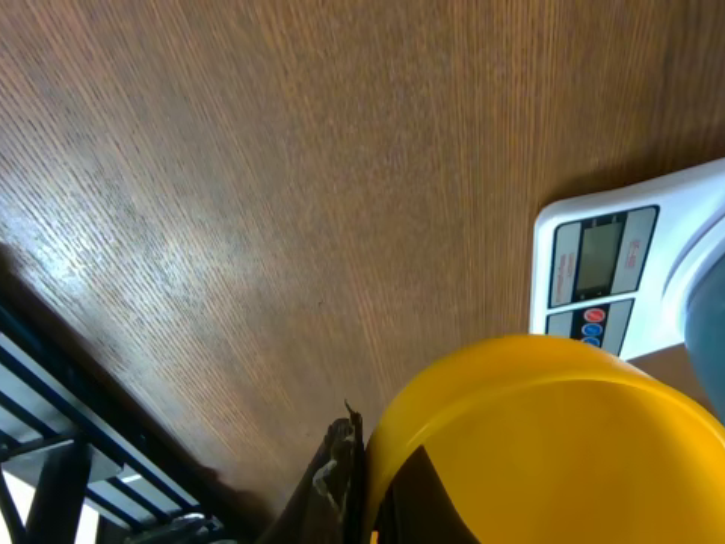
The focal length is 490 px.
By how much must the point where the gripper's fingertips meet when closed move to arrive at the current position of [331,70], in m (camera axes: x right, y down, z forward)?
(-0.015, -0.113, 0.098)

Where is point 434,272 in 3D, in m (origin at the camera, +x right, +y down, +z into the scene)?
(0.041, 0.000, 0.280)

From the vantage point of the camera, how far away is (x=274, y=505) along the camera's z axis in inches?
17.10

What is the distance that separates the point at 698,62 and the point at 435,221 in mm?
143

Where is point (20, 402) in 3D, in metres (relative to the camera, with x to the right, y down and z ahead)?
(-0.175, 0.067, 0.256)

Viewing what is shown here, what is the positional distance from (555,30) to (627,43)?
37 mm

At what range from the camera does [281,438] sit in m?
0.36

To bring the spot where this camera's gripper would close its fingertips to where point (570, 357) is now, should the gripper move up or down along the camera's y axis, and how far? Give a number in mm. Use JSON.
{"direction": "up", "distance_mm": 20}

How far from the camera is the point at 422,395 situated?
81mm

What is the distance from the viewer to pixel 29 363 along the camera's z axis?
0.788ft

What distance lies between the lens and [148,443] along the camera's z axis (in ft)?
1.05

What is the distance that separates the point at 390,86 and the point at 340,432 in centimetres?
15.8

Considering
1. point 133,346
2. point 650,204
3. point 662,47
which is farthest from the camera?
point 133,346

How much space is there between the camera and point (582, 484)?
0.336ft

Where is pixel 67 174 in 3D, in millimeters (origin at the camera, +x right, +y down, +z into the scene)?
(-119, -39, 201)

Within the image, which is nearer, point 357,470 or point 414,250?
point 357,470

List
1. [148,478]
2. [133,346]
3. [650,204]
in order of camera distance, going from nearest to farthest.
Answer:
[650,204]
[133,346]
[148,478]

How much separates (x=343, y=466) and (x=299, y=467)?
1.159 feet

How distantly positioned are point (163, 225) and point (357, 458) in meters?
0.18

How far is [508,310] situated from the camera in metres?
0.32

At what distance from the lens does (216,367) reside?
0.975 feet

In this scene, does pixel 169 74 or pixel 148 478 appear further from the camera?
pixel 148 478

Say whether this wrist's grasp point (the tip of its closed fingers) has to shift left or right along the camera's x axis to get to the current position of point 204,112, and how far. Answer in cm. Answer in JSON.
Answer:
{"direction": "left", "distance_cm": 6.5}

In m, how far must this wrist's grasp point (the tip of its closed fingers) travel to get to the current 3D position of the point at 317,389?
0.24

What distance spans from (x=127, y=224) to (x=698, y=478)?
0.22 m

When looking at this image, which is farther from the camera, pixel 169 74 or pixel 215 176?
pixel 215 176

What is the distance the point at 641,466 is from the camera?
98 millimetres
